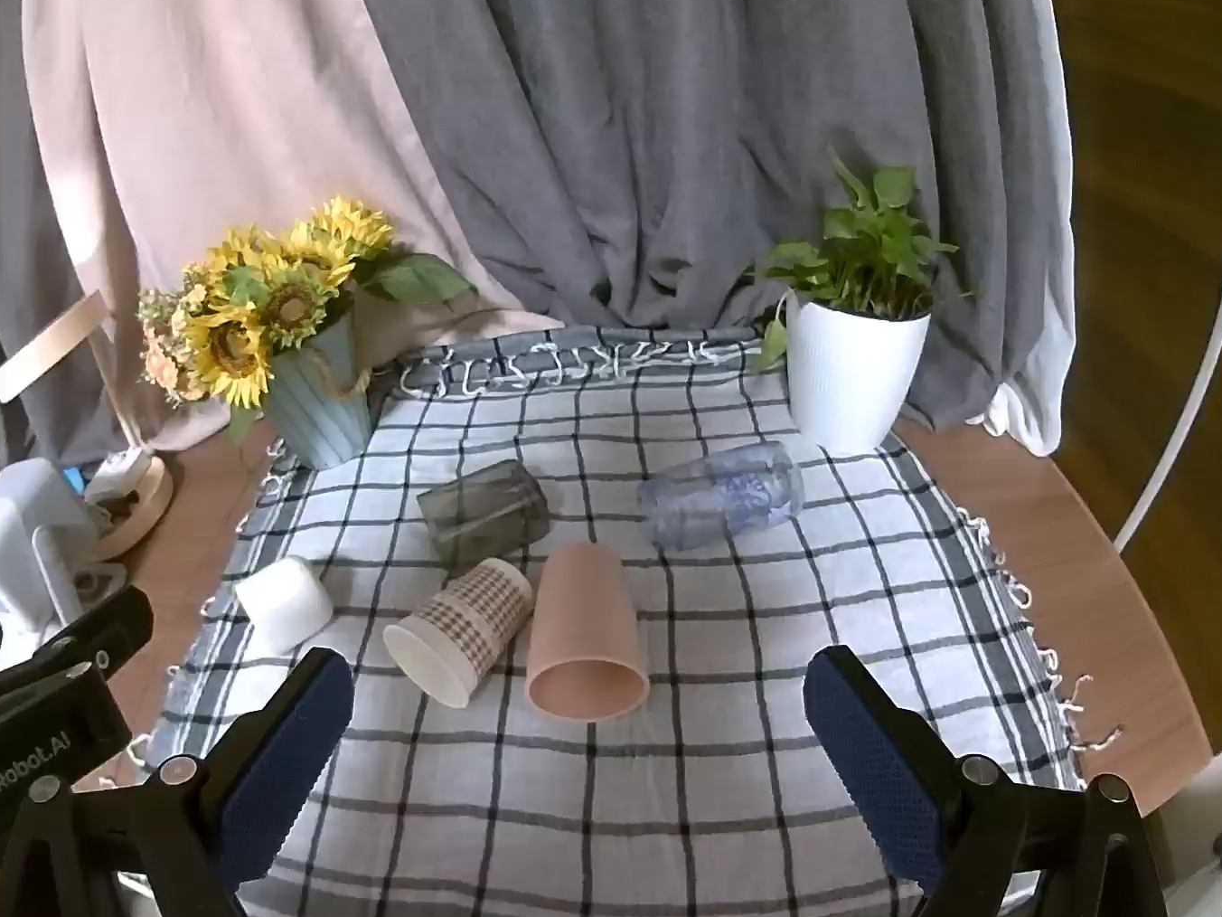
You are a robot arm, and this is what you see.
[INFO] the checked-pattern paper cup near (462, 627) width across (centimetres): 6
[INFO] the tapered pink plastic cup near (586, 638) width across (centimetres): 7
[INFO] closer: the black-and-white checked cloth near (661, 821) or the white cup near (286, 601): black-and-white checked cloth
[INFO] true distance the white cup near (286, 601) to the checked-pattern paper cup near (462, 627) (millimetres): 156
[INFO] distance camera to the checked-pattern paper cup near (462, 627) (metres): 0.34
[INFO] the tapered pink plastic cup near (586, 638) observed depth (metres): 0.31
